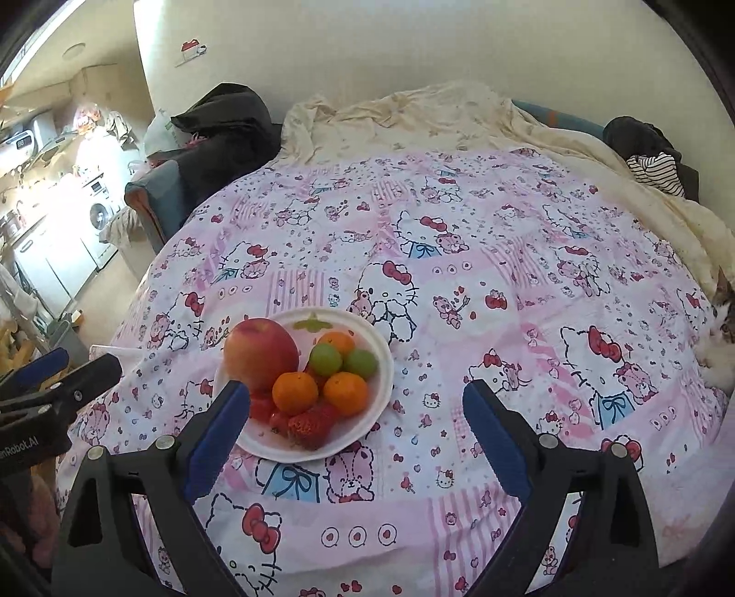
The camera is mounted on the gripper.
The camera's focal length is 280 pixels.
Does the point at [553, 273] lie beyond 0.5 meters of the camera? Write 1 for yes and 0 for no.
0
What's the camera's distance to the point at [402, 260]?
Around 40.4 centimeters
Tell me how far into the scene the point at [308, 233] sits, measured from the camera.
Around 51.6 centimeters
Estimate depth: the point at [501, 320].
Around 30.1 centimeters
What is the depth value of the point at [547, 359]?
Around 25.2 centimeters
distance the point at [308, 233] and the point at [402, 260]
Around 20.3 centimeters
